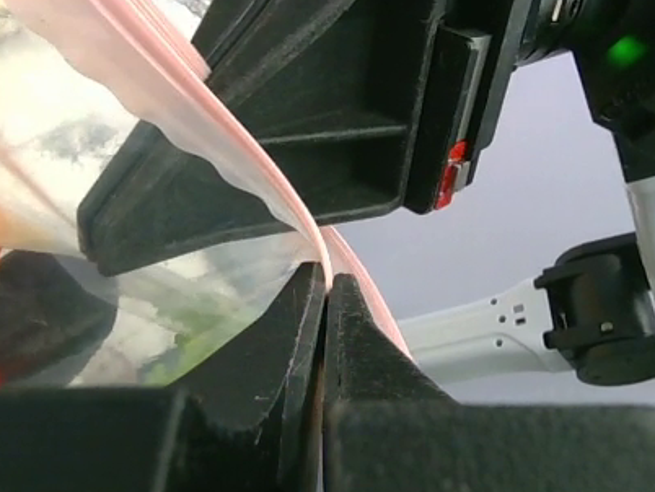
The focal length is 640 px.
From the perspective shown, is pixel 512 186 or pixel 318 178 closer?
pixel 318 178

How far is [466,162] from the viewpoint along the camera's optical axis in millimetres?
171

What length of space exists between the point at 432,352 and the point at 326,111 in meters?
0.39

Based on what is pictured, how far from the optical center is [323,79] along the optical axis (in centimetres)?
15.1

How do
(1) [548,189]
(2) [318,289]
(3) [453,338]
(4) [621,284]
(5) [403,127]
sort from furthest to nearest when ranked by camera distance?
(1) [548,189] → (3) [453,338] → (4) [621,284] → (5) [403,127] → (2) [318,289]

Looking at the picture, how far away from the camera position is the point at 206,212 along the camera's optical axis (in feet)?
0.47

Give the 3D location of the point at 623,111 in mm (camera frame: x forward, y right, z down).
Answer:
(228, 109, -49)

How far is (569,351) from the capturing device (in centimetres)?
45.1

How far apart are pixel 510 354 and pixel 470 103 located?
0.36 meters

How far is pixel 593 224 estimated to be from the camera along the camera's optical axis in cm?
76.4

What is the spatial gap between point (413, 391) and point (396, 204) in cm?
9.6

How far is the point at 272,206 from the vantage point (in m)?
0.15

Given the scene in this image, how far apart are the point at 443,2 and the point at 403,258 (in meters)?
0.72

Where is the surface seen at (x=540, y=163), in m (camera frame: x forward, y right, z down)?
(0.763, 0.259, -0.100)

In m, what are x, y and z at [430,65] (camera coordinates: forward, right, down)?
(0.155, 0.026, -0.045)

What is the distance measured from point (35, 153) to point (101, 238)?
40.4cm

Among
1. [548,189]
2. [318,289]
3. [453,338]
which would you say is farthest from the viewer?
[548,189]

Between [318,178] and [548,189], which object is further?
[548,189]

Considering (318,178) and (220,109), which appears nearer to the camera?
(220,109)

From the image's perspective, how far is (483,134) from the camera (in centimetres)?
16.9

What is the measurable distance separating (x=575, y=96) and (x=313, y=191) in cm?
65.6

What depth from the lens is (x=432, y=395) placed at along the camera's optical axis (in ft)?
0.26

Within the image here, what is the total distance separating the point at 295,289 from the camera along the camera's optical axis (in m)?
0.13
